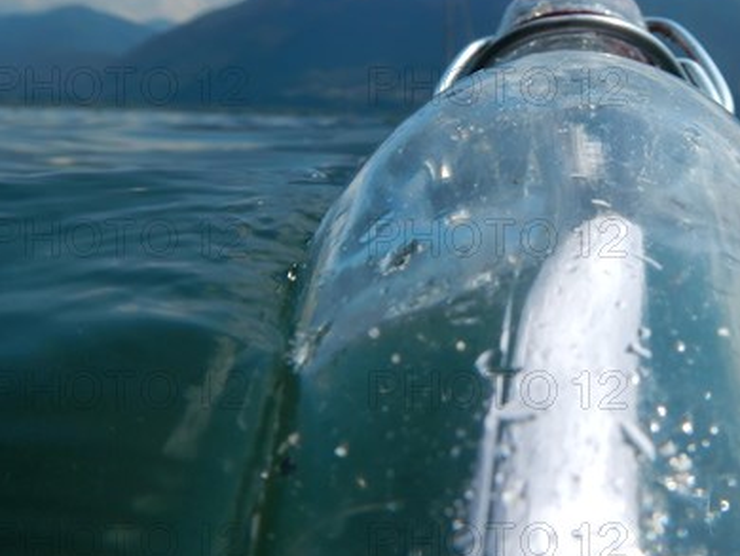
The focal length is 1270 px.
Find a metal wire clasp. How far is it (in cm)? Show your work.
Position in the image: (644, 40)
Opposite edges: (469, 44), (708, 55)
Size in pixels = √((708 - 469)² + (55 - 44)²) = 239 px
Physical size ≈ 4.2 cm
Distance from the camera = focal length × physical size / size in pixels = 1270 × 4.2 / 239 = 22.3 cm
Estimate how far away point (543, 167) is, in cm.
14.3
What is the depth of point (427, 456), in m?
0.12
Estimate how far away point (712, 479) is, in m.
0.12
